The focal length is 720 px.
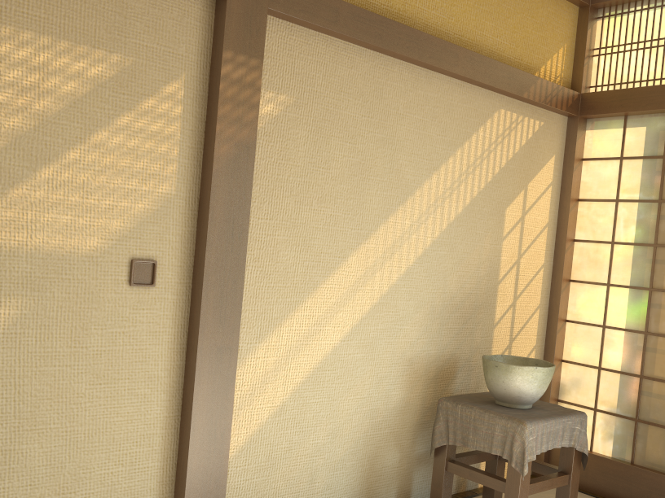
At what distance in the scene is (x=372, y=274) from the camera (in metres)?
3.45

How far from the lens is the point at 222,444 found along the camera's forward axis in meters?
2.87

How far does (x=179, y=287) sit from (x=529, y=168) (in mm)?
2334

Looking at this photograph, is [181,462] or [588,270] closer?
[181,462]

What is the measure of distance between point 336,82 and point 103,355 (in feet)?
5.05

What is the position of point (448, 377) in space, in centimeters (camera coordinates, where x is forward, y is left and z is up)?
(387, -63, -70)

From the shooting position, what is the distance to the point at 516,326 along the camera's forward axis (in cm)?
425

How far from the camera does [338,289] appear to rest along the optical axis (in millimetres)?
3321

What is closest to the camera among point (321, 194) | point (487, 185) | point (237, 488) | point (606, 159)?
point (237, 488)

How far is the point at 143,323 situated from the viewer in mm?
2704

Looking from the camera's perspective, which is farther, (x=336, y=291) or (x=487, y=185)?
(x=487, y=185)

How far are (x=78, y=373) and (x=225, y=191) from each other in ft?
2.83

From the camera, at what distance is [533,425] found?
3.26m

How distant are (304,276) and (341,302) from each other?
10.1 inches

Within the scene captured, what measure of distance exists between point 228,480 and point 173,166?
51.7 inches

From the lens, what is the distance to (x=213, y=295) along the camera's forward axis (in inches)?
110

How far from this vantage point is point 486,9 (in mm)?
3871

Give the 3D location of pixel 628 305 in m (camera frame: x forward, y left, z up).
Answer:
(4.16, -1.71, -0.33)

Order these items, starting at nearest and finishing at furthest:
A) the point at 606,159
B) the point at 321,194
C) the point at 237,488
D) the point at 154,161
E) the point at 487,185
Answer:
the point at 154,161, the point at 237,488, the point at 321,194, the point at 487,185, the point at 606,159

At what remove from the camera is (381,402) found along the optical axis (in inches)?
140

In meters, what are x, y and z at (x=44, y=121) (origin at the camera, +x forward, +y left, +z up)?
(2.43, 0.96, 0.42)

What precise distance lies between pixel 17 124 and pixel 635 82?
340 cm

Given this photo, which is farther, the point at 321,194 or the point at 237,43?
the point at 321,194
